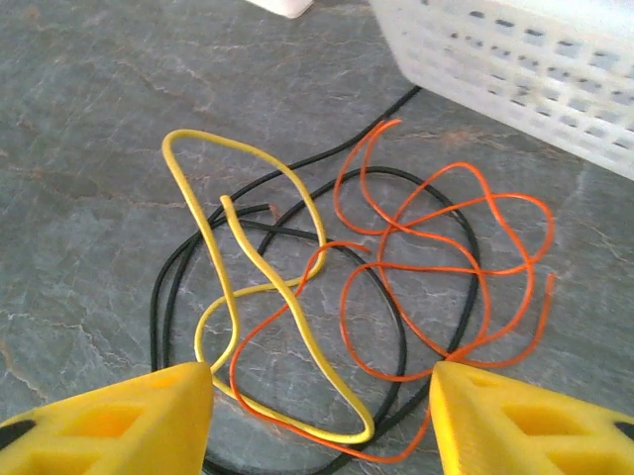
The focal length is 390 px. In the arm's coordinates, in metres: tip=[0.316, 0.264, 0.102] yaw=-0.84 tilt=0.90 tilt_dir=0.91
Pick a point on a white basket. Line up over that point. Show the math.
White basket: pixel (545, 66)
Where the gripper would land: (363, 392)
Gap right in the picture ≈ 0.075 m
Gap up in the picture ≈ 0.098 m
Picture right, in the arm's axes = (cos(yaw), sin(yaw)) = (cos(-0.84), sin(-0.84)) = (0.667, -0.745)
Picture up, in the arm's axes = (-sin(yaw), cos(yaw)) = (0.745, 0.667)
Move = gap right · picture right + gap up · picture up = 0.075 · (0.667, -0.745) + 0.098 · (0.745, 0.667) = (0.123, 0.009) m
Target = tip + move = (0.316, 0.264) + (0.123, 0.009) = (0.439, 0.273) m
Length of the move = √(0.123² + 0.009²) = 0.123 m
Lined up to begin with (within 0.02 m)? 0.123 ≥ 0.02, so no
